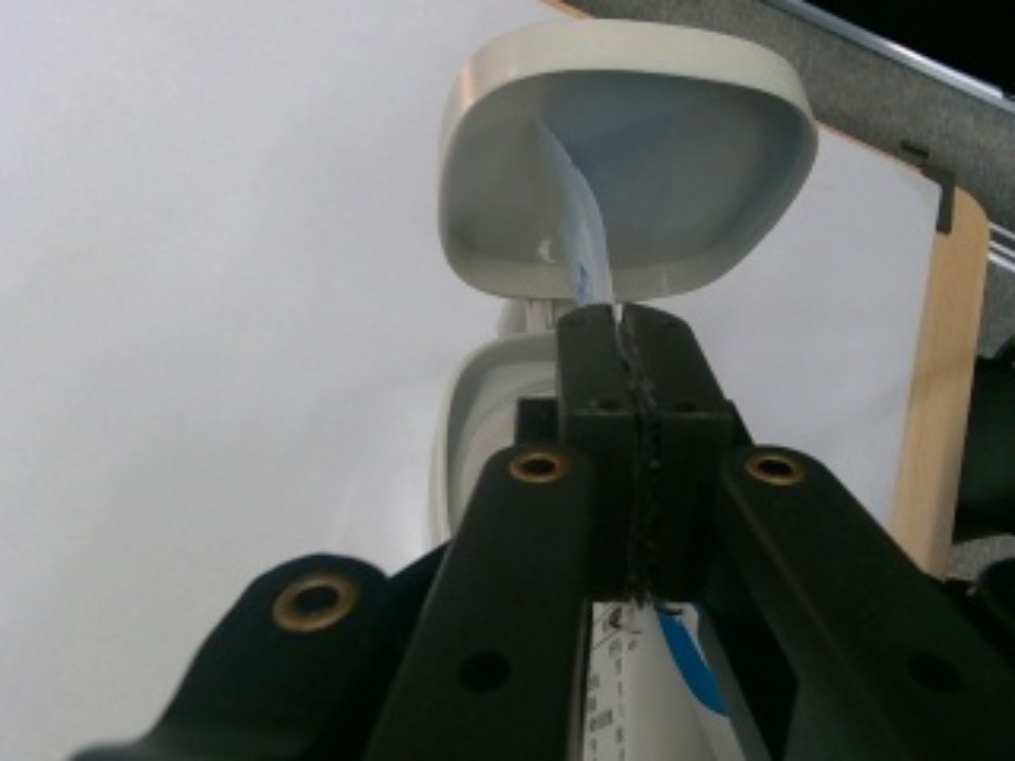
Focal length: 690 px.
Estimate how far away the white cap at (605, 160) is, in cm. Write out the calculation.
Actual size ≈ 7.3 cm
Edge pixels: (442, 160), (813, 160)
Size in the image = 813 − 442 = 371 px
Depth = focal length × actual size ÷ size in the image = 690 × 7.3 ÷ 371 = 13.6 cm
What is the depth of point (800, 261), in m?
0.339
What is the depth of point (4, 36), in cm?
28.9
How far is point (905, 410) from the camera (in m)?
0.324
